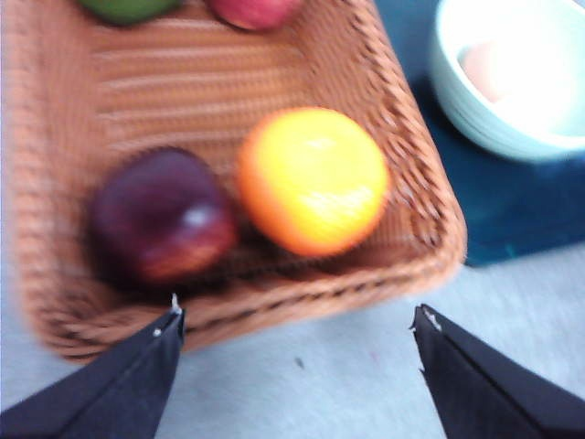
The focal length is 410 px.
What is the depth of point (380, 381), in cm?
23.1
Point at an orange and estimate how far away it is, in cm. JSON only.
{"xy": [313, 177], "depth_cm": 18.9}
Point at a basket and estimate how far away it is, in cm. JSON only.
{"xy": [101, 93], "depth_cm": 24.5}
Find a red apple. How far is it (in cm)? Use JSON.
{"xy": [163, 223], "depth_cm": 16.9}
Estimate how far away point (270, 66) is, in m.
0.286
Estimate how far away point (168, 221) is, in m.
0.170
